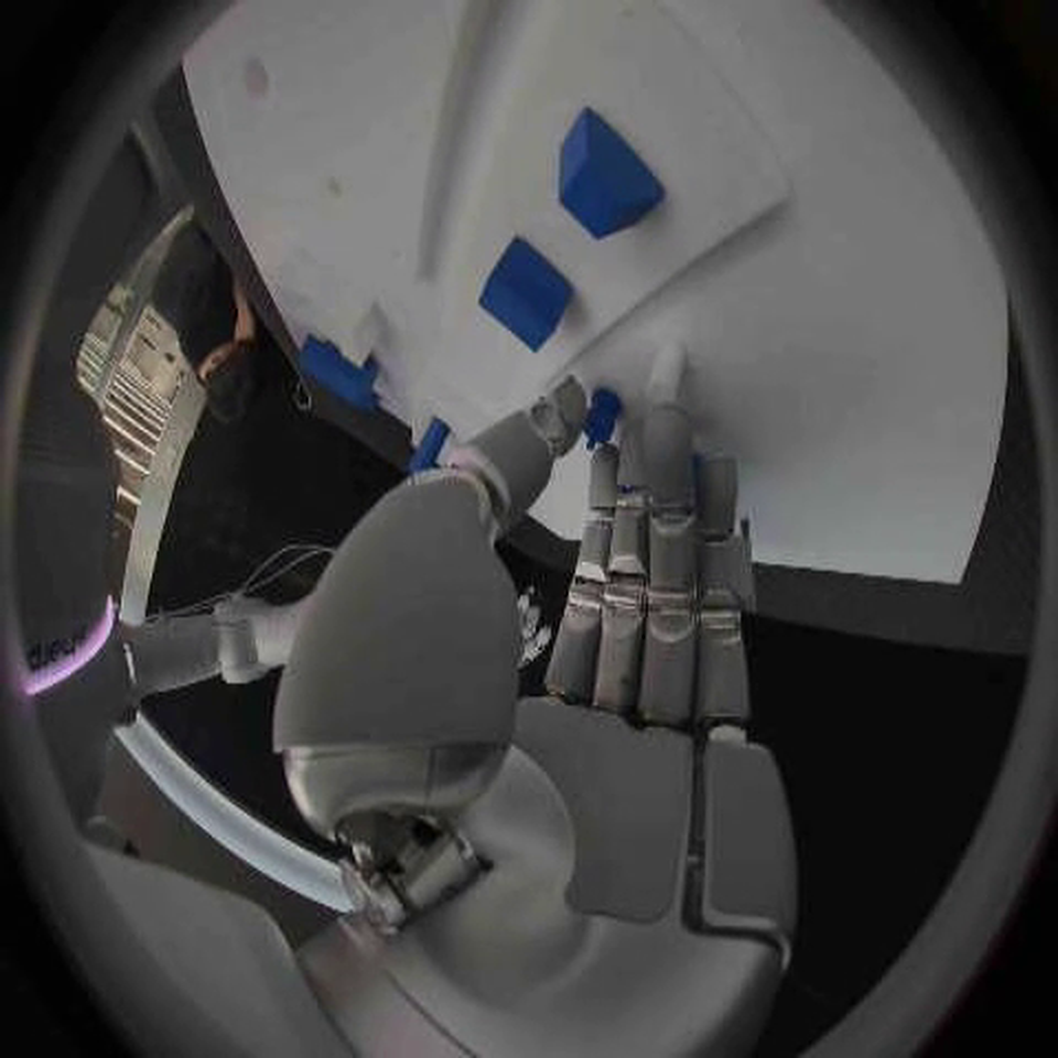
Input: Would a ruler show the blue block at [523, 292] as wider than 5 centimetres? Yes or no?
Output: no
